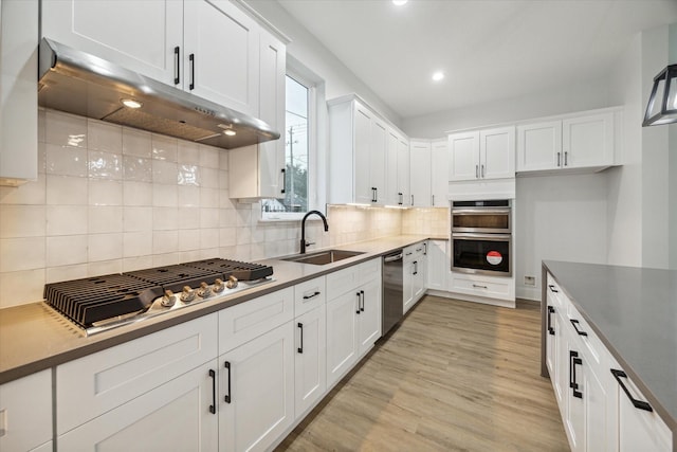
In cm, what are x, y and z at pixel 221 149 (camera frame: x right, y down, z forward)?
(-80, -52, 189)

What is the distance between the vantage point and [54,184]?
46.6 inches

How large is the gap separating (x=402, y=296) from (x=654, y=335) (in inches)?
93.6

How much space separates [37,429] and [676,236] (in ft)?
14.3

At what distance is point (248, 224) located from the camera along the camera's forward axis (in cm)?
206

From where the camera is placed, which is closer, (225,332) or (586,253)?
(225,332)

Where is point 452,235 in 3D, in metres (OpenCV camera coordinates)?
(1.67, 0.14, 4.09)

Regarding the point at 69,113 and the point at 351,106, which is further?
the point at 351,106

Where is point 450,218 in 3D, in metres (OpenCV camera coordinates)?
(1.65, -0.11, 4.10)

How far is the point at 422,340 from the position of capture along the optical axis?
283 cm

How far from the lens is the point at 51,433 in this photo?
719 millimetres

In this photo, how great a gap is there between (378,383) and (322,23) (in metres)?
3.16

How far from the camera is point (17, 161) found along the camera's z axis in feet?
2.90

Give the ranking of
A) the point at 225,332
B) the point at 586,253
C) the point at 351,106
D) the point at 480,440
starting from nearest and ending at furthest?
the point at 225,332, the point at 480,440, the point at 351,106, the point at 586,253

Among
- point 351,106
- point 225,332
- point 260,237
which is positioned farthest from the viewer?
point 351,106

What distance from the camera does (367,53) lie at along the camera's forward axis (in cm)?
309

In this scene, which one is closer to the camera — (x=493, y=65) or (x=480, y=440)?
(x=480, y=440)

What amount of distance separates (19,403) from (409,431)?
1.74 meters

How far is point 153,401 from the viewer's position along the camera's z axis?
36.8 inches

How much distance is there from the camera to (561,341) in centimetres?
163

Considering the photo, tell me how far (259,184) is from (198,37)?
2.68 ft

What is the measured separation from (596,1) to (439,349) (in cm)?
331

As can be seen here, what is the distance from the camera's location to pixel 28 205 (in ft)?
3.67
